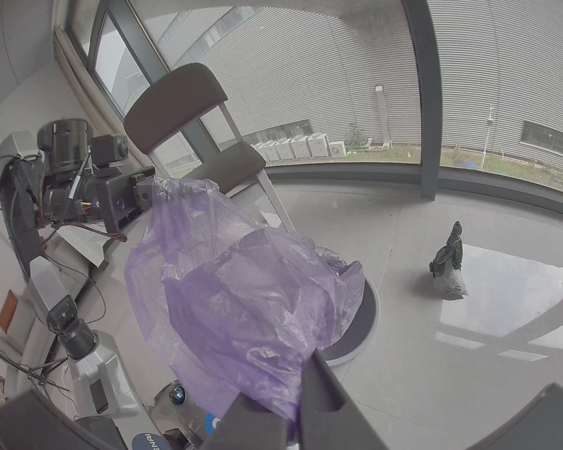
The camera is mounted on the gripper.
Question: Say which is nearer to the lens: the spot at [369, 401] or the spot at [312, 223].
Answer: spot at [369, 401]

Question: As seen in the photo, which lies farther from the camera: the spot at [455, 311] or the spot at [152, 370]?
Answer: spot at [152, 370]

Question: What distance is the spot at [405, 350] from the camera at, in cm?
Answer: 38.3

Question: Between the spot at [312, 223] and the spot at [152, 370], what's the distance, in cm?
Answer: 105.2

